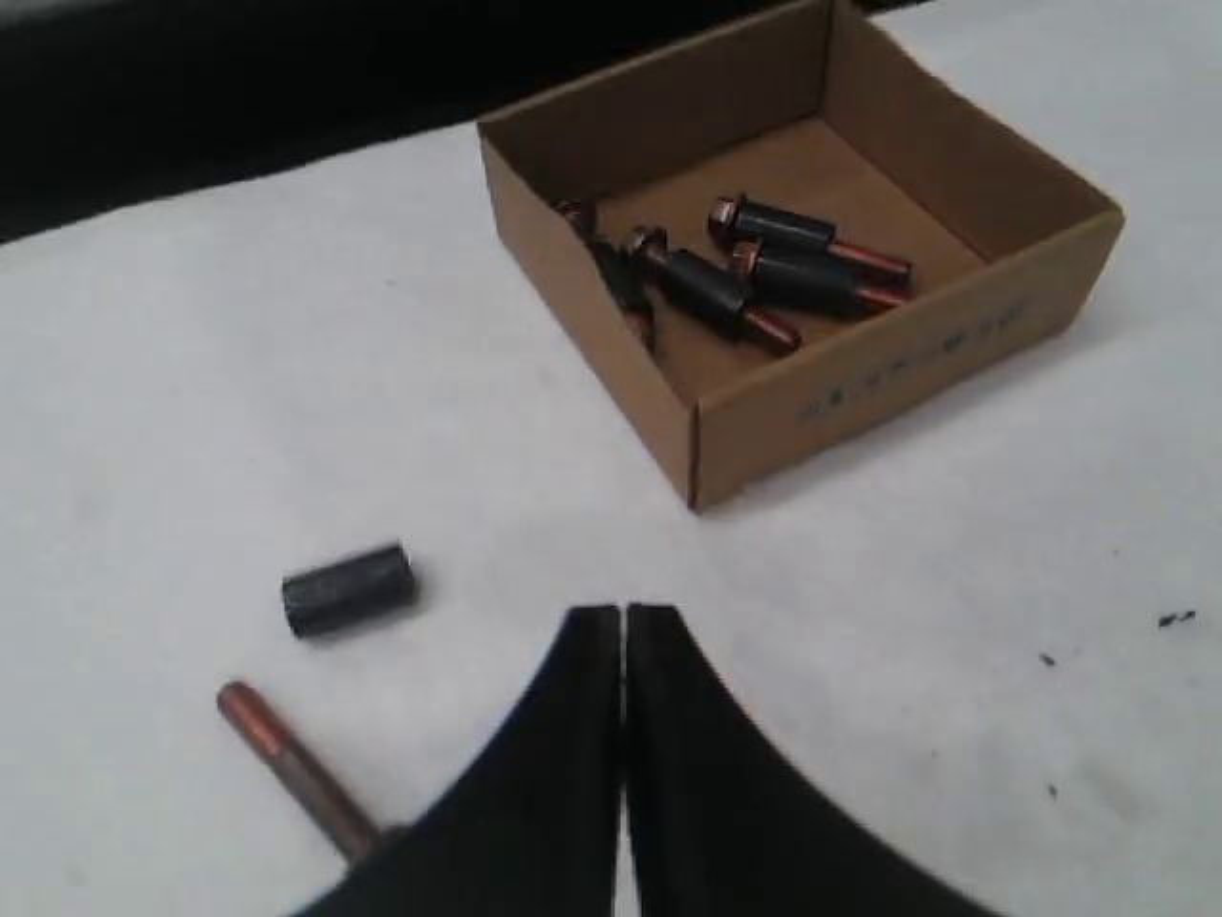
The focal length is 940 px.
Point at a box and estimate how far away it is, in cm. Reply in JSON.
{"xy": [791, 106], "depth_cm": 38.6}
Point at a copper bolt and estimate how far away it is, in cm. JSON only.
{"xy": [298, 772], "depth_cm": 23.3}
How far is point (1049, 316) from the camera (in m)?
0.30
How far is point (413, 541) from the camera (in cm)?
28.1
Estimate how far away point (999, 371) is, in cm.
31.0
